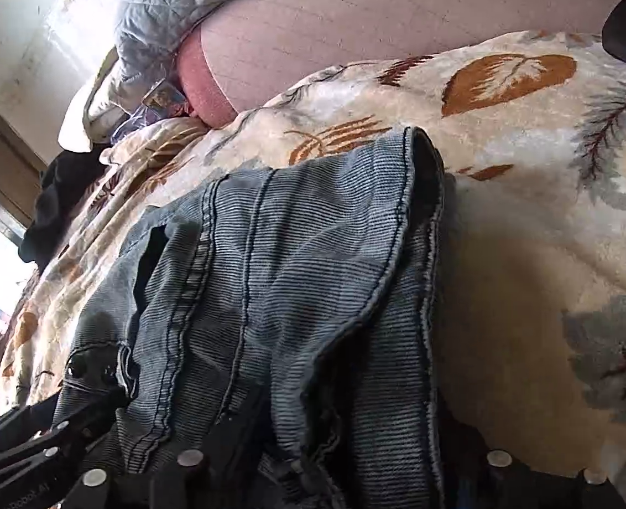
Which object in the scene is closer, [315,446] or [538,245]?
[315,446]

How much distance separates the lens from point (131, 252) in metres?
0.185

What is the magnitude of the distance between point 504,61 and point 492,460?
342mm

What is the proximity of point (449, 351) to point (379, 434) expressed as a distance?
0.050 m

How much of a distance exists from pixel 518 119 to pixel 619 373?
0.578ft

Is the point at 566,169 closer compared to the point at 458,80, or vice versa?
the point at 566,169

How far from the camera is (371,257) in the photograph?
0.101 meters

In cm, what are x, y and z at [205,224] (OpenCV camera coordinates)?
(-5.3, -1.6, 16.2)

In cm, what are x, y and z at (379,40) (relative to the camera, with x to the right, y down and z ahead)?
(7.7, -28.0, 37.2)

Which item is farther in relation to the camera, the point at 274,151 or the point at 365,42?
the point at 365,42

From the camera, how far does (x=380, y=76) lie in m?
0.331

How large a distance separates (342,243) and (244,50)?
44.9 cm

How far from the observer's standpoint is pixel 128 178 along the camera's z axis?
497mm

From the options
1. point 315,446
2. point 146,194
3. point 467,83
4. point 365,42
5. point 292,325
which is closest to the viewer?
point 315,446

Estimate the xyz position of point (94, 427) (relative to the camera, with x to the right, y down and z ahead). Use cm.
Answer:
(-11.0, 7.8, 12.5)

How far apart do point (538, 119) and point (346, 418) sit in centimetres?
22.1

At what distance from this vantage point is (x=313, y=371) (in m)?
0.084

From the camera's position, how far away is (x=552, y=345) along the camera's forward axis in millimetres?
96

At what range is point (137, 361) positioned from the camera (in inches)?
5.65

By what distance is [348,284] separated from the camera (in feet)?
0.328

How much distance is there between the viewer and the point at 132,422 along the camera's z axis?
0.387 ft

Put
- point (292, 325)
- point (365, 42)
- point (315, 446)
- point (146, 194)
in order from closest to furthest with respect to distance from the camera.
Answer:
point (315, 446), point (292, 325), point (365, 42), point (146, 194)

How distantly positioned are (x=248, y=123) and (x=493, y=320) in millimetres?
379
